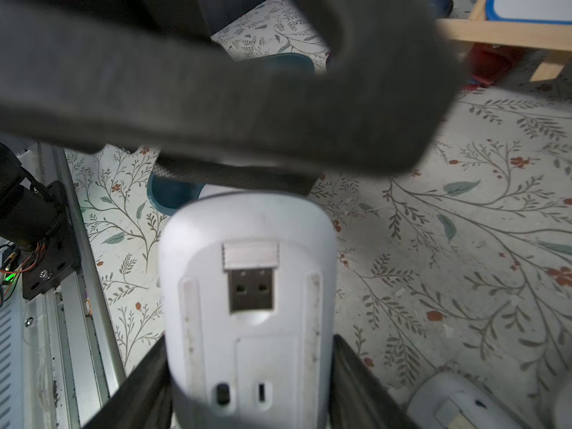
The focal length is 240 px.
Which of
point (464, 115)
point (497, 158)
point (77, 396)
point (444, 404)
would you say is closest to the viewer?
point (444, 404)

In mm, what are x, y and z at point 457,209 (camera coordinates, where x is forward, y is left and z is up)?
(242, -153, 4)

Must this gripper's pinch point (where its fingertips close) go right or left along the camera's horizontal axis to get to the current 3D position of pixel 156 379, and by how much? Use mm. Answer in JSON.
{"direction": "left", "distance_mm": 28}

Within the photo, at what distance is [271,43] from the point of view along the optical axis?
0.489 metres

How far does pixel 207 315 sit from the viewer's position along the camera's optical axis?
61 millimetres

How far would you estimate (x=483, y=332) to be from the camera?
0.191 m

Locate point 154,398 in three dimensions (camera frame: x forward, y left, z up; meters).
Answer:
(0.068, 0.040, -0.051)

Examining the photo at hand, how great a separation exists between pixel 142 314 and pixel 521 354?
303 mm

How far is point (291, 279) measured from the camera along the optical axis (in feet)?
0.206

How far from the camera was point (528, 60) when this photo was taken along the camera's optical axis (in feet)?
1.080

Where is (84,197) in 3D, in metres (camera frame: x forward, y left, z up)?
(0.337, 0.315, 0.025)

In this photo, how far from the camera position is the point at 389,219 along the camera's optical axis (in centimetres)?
24.6

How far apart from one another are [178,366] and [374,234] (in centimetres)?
20.9

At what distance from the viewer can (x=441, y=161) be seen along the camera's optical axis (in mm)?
273

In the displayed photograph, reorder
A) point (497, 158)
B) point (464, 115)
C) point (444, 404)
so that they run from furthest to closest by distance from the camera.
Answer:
point (464, 115), point (497, 158), point (444, 404)

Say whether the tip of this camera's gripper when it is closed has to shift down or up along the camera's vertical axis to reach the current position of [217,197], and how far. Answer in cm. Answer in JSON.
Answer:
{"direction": "up", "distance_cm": 5.3}

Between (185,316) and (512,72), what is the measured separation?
0.433 meters

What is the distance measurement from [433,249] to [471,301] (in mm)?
43

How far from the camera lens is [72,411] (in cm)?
19.0

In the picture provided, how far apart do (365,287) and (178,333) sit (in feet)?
0.598

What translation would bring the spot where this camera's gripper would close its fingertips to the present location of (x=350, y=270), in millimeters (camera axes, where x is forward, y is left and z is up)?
(131, -68, 3)

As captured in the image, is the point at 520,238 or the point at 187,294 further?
the point at 520,238

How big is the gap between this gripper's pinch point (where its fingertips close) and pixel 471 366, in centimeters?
16.7

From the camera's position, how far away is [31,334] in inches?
9.01

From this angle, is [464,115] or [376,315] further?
[464,115]

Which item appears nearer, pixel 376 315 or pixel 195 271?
pixel 195 271
